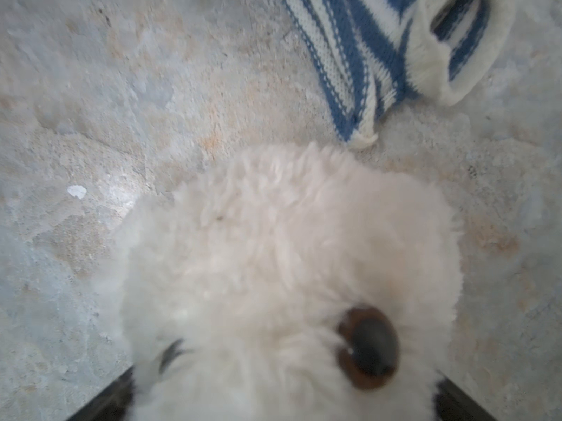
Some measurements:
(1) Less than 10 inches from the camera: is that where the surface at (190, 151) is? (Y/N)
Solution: Y
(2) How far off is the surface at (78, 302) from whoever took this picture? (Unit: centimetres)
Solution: 12.4 centimetres
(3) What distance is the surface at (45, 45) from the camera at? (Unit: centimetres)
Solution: 12.4 centimetres
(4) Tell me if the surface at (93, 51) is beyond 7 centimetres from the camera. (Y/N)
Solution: Y
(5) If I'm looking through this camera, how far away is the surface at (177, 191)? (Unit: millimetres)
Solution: 125 millimetres
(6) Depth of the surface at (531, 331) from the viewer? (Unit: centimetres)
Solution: 13.9 centimetres
